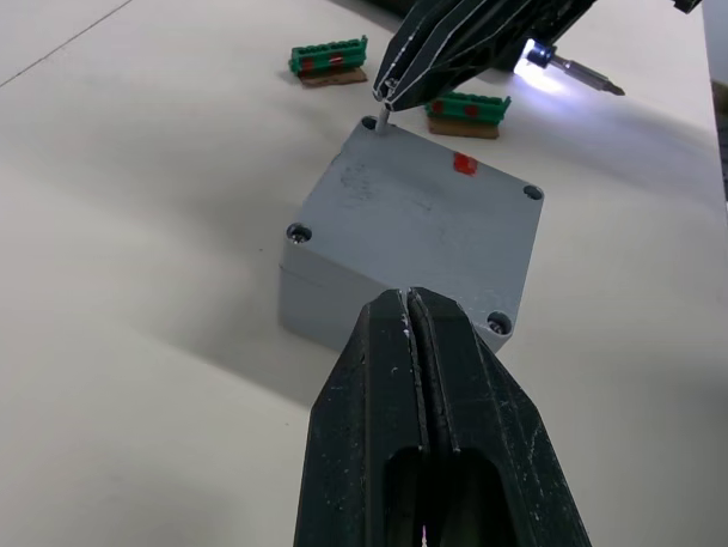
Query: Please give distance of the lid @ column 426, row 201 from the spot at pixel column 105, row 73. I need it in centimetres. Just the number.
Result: 18.9
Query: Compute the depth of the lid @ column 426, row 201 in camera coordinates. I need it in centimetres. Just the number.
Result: 15.4
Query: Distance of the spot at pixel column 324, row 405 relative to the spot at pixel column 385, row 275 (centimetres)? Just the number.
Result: 7.4
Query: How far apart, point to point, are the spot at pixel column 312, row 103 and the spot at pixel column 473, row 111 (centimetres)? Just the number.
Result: 8.9
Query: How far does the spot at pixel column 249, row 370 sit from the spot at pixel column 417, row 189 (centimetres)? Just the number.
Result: 8.4
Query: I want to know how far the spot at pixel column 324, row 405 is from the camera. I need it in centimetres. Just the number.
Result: 6.4
